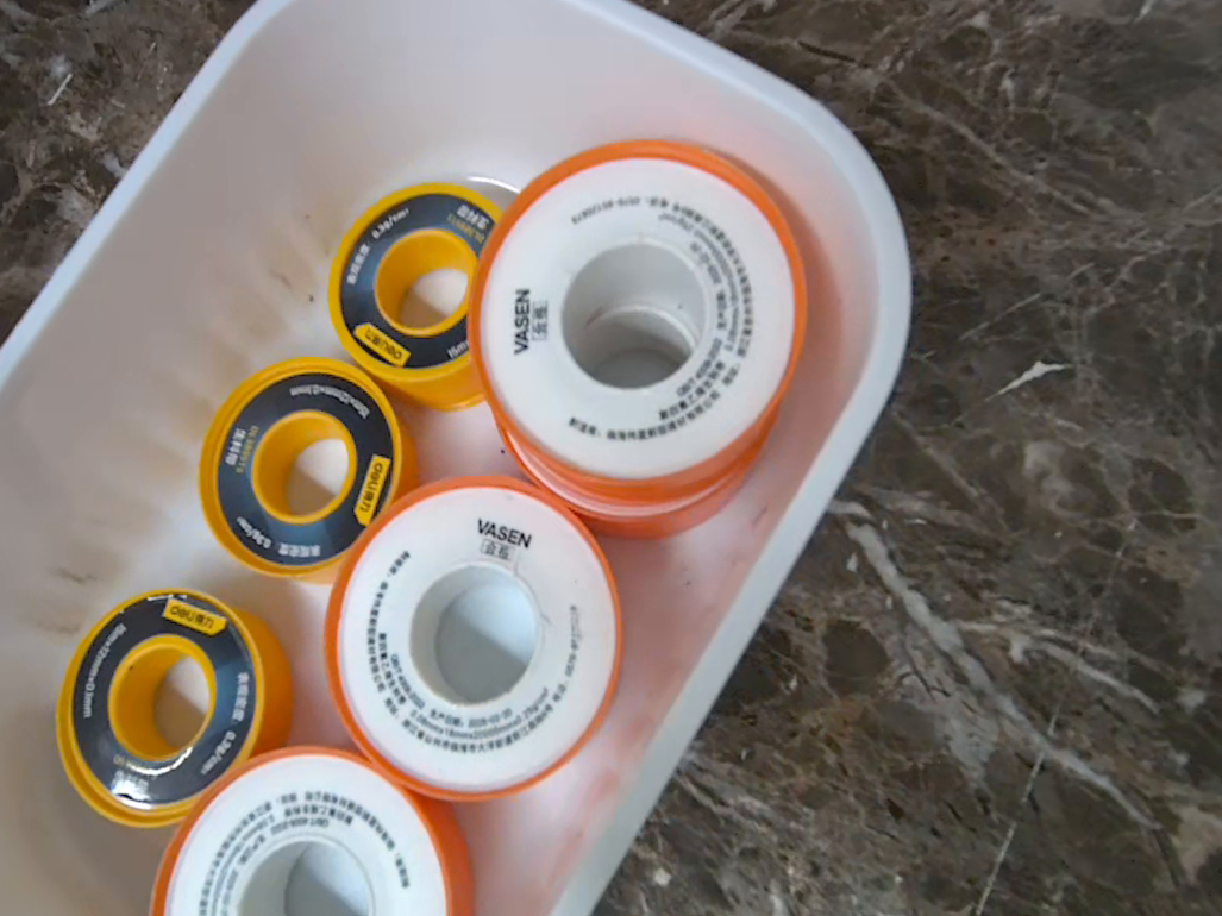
From where the picture was taken, the white plastic rounded tub seen at (428, 58) is about 8.0 in away.
The width across the orange-rimmed spool seen at (643, 271) works out to 2.8 in.
The estimated depth of the orange-rimmed spool seen at (643, 271) from the camera is 7.1 in.
